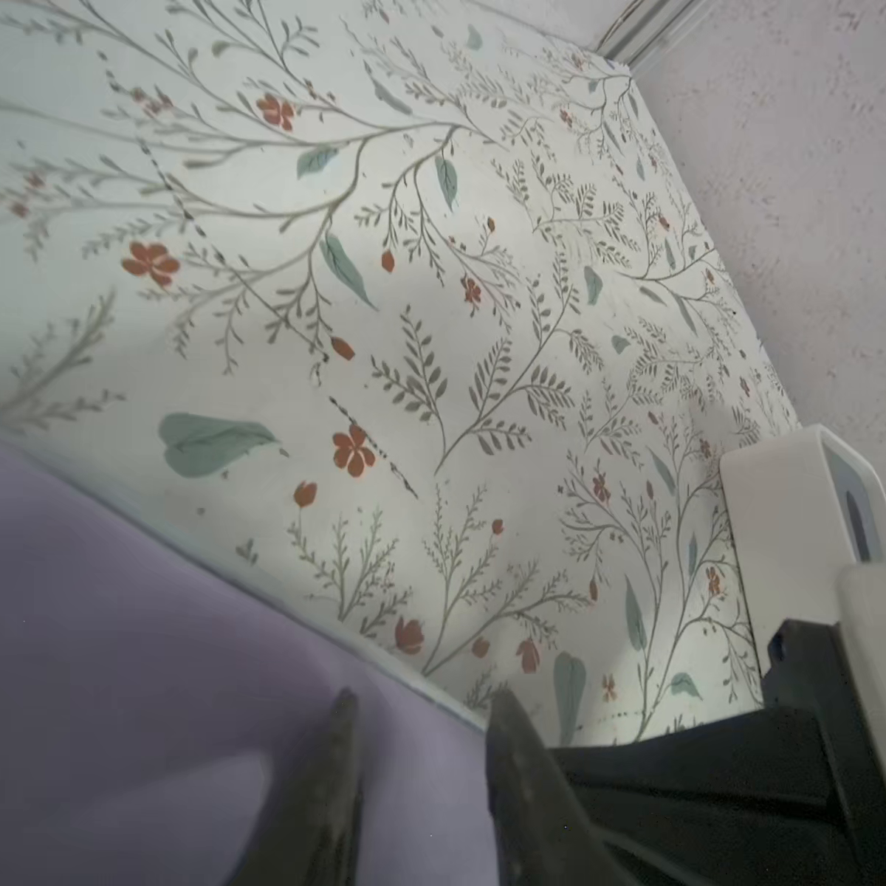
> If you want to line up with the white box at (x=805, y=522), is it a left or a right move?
Right for the white box at (x=805, y=522).
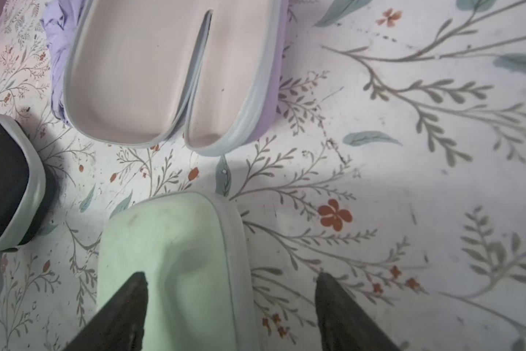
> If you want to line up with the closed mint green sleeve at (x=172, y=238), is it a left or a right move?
Left for the closed mint green sleeve at (x=172, y=238).
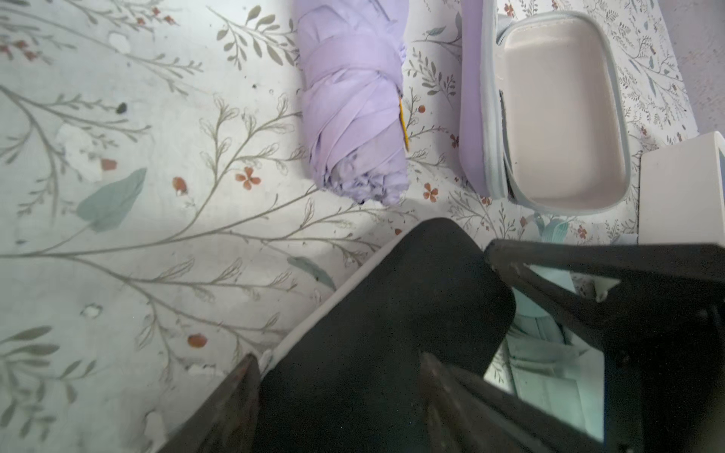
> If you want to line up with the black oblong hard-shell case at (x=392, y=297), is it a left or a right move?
Right for the black oblong hard-shell case at (x=392, y=297).
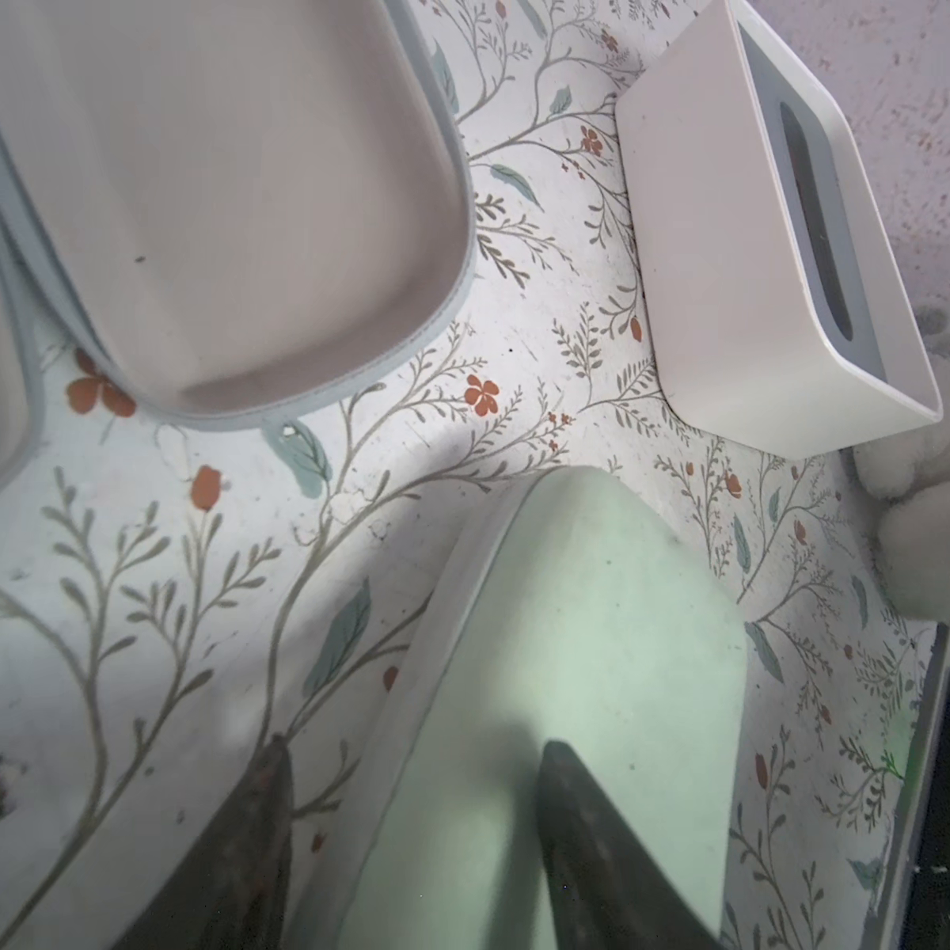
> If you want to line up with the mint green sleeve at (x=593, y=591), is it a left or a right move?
Right for the mint green sleeve at (x=593, y=591).
